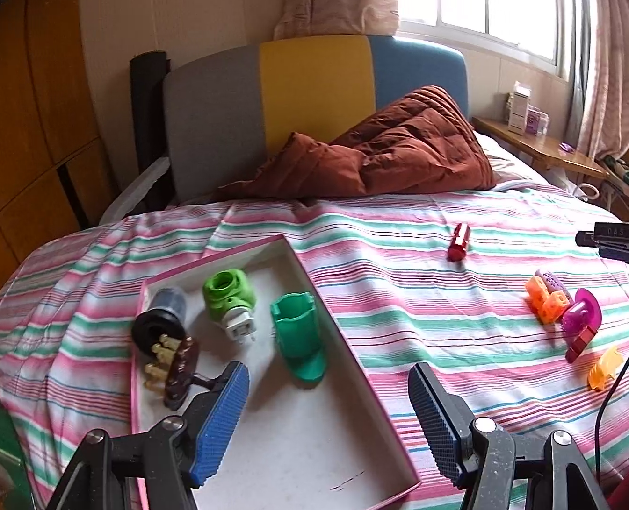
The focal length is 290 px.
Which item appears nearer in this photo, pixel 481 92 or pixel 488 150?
pixel 488 150

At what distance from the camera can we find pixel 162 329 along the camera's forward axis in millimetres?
234

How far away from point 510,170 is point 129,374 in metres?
0.831

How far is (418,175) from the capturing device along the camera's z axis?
1.513 ft

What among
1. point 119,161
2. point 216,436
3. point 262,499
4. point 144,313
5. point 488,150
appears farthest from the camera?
point 119,161

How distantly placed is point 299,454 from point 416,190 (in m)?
0.447

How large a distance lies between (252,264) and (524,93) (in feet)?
4.144

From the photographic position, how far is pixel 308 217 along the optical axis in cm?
43.7

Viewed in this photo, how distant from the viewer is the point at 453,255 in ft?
1.111

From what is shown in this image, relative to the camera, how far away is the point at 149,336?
0.234 meters

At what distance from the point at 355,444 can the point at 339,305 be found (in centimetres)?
14.4

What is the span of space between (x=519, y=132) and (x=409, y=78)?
55.7 centimetres

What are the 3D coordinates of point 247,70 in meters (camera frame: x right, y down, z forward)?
(-0.236, -0.648, 0.831)

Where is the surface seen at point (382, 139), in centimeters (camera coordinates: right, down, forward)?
(14.1, -25.1, 56.9)

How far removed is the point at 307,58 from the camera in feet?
2.677

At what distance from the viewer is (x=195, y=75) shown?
2.729 feet

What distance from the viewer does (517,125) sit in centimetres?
91.1

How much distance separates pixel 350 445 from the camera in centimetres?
17.6

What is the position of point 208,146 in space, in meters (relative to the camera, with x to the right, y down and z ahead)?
(-0.381, -0.398, 0.937)

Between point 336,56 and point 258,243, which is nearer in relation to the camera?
point 258,243

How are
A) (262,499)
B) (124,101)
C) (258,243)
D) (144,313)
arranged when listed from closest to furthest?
(262,499) < (144,313) < (258,243) < (124,101)

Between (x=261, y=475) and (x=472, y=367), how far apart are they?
0.203 m

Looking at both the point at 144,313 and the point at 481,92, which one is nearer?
the point at 144,313
